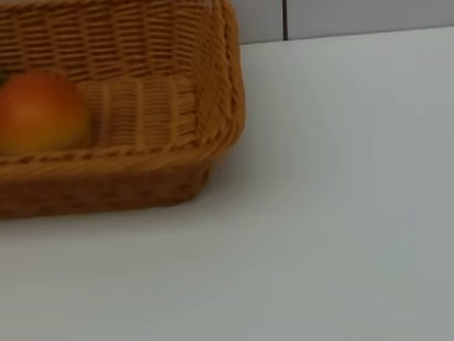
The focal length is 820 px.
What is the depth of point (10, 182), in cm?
46.9
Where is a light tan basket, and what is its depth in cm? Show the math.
Location: (161, 109)
Opposite edges: (14, 1), (31, 217)
Apparent size = √((31 − 14)² + (217 − 1)²) = 217 px
True size ≈ 15.0 cm
Distance = focal length × true size / apparent size = 820 × 15.0 / 217 = 56.7 cm
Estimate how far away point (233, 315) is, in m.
0.458
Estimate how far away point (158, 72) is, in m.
0.594
